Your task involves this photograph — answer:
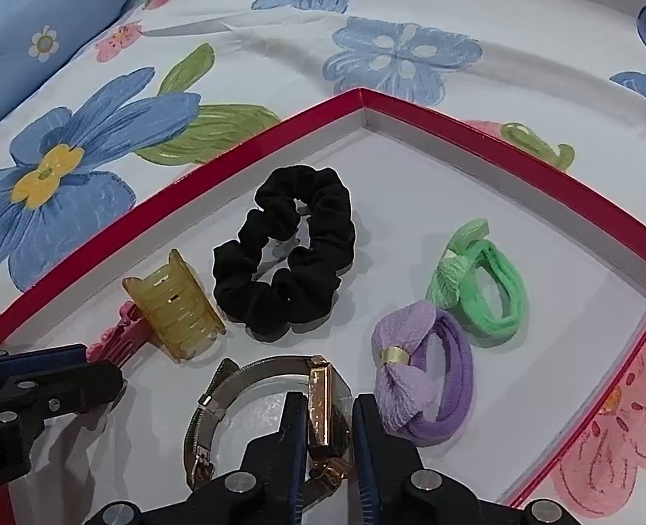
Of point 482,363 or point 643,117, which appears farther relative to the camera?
point 643,117

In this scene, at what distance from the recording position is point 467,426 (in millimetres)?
122

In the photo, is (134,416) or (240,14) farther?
(240,14)

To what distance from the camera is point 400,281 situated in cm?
16.9

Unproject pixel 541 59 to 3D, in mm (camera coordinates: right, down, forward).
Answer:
(147, -142, 218)

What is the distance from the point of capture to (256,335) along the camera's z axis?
165mm

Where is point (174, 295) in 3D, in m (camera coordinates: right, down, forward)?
(-0.060, 0.013, 0.154)

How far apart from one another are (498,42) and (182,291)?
26.2cm

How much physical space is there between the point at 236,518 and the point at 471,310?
0.359 ft

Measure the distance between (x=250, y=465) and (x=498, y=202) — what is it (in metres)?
0.168

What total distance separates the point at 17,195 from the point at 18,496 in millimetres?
266

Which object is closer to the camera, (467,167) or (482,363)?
(482,363)

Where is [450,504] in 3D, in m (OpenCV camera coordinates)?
(0.025, 0.046, 0.064)

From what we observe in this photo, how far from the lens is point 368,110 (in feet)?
0.818

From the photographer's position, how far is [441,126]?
20.8cm

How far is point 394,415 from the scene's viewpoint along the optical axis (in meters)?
0.118

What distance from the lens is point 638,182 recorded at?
170 mm

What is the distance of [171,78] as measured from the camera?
33.0cm

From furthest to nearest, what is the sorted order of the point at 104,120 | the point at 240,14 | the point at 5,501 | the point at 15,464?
the point at 240,14
the point at 104,120
the point at 5,501
the point at 15,464

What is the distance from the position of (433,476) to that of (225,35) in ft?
1.287

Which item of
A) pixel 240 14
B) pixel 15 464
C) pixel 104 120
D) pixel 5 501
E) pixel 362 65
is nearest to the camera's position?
pixel 15 464

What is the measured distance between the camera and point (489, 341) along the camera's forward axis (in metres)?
0.141

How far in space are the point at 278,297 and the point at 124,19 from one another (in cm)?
54.7
